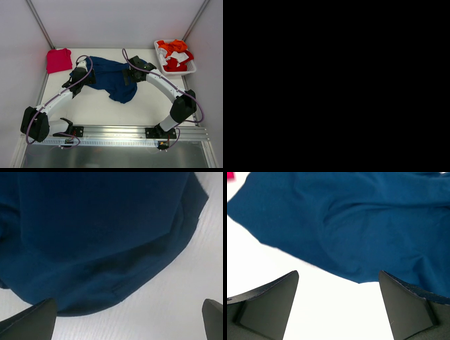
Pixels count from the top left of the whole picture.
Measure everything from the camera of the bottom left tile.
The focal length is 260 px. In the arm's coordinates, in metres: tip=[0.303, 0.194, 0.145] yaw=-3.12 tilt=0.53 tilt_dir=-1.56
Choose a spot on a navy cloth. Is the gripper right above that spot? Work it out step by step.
Navy cloth: at (76, 200)
Where the gripper would land: (128, 252)
Gap right in the picture ≈ -0.048 m
Gap up in the picture ≈ 0.052 m
Picture right, in the arm's axes = (cos(yaw), sin(yaw)) = (cos(-3.12), sin(-3.12)) = (-1.000, -0.022)
Picture up, in the arm's axes = (-sin(yaw), cos(yaw)) = (0.022, -1.000)
Move = gap right · picture right + gap up · picture up = -0.048 · (-1.000, -0.022) + 0.052 · (0.022, -1.000) = (0.049, -0.051) m
Target = tip + move = (0.303, 0.194) + (0.049, -0.051) = (0.352, 0.143) m
Length of the move = √(0.049² + (-0.051)²) = 0.071 m
Lined up (within 0.02 m)? 0.071 ≥ 0.02, so no
